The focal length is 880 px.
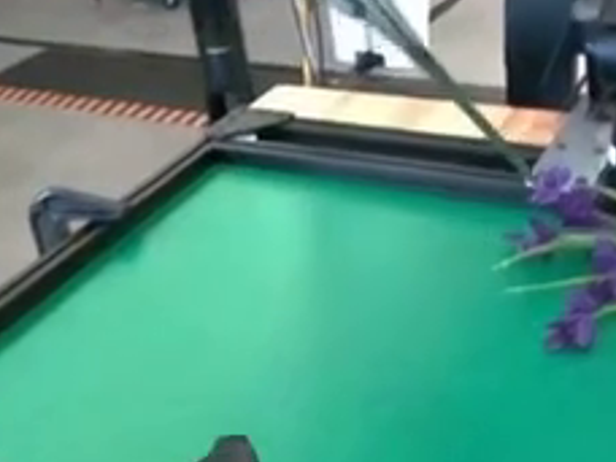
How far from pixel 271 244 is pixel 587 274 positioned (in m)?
0.230

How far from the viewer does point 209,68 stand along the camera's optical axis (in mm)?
2644

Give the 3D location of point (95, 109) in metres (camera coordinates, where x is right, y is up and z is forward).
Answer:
(-0.746, 0.423, 3.228)

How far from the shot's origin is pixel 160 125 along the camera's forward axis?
3.039m

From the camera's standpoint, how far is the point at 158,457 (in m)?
0.474

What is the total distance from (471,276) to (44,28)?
388.3cm

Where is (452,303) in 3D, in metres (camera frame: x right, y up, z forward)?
(0.095, -0.048, 0.562)

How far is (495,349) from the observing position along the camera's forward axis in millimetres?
515

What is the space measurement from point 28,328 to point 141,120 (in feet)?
8.428

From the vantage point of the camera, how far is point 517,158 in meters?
0.695

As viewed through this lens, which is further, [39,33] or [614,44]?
[39,33]

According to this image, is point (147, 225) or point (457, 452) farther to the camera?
point (147, 225)

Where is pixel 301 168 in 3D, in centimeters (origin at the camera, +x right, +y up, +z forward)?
(-0.4, 5.1, 75.1)

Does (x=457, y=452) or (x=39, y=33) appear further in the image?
(x=39, y=33)

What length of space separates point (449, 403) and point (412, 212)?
222 mm

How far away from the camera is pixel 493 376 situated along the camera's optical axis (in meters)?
0.496

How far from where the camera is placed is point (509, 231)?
62.9 centimetres

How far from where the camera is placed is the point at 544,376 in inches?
19.27

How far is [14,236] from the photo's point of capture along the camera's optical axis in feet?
8.203

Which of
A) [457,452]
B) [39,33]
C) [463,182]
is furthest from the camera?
[39,33]

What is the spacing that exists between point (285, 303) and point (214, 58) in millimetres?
2112

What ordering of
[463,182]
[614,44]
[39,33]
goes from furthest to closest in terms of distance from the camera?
[39,33]
[463,182]
[614,44]

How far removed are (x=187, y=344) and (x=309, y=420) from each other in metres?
0.114
